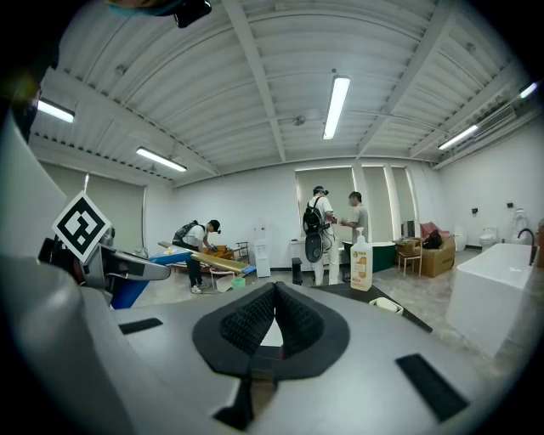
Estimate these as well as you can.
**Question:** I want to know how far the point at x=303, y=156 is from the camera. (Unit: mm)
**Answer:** 3038

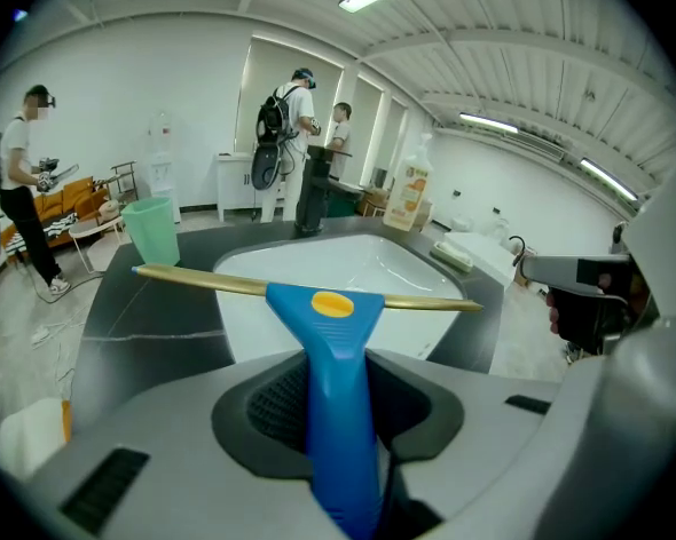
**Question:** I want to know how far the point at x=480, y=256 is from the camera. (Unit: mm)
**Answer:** 1326

